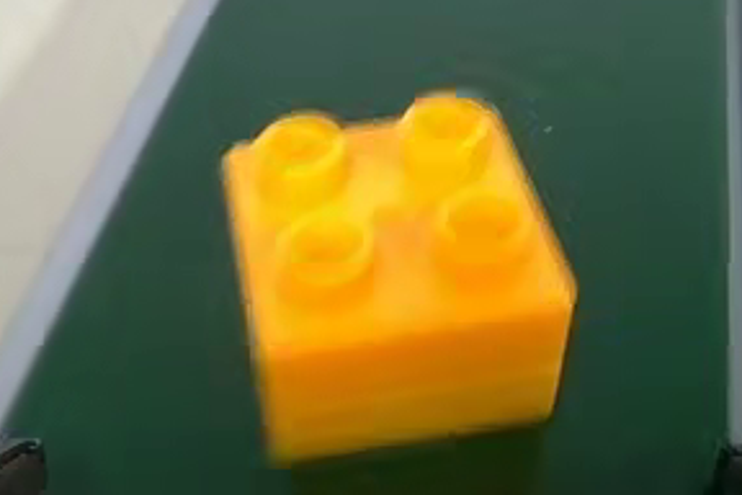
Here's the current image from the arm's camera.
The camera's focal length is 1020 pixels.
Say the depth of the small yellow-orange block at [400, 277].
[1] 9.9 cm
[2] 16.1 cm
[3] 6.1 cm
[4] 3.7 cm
1
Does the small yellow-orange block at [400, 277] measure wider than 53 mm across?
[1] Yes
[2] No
2
